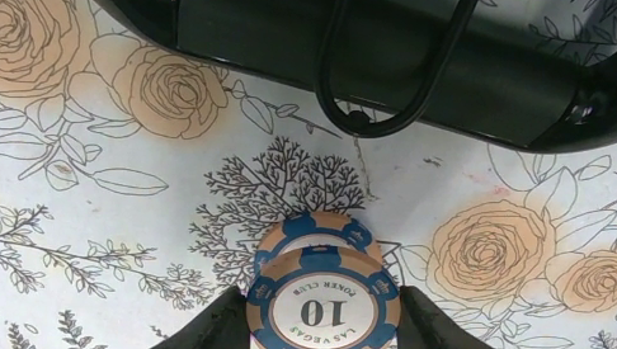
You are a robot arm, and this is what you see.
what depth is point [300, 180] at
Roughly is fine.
6 inches.

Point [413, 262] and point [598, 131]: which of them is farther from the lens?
Point [413, 262].

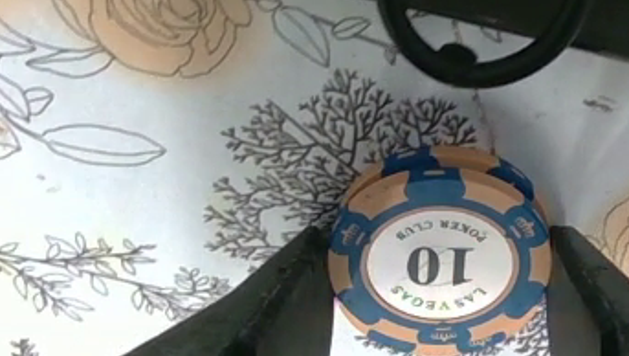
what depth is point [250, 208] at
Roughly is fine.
6 inches.

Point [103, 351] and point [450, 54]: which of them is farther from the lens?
Point [103, 351].

